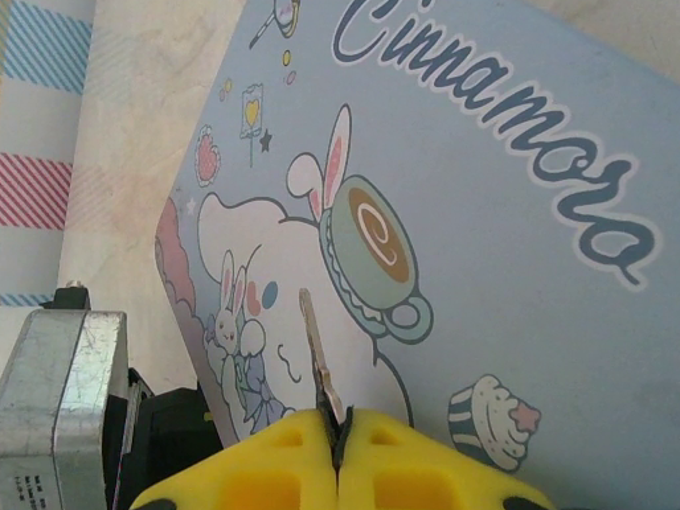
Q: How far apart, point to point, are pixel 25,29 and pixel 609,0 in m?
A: 0.654
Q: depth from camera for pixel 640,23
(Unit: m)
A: 0.140
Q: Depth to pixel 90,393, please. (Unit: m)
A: 0.114
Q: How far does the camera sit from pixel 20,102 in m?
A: 0.602
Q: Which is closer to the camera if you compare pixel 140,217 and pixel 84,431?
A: pixel 84,431
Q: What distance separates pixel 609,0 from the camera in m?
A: 0.146
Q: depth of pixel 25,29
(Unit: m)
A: 0.588
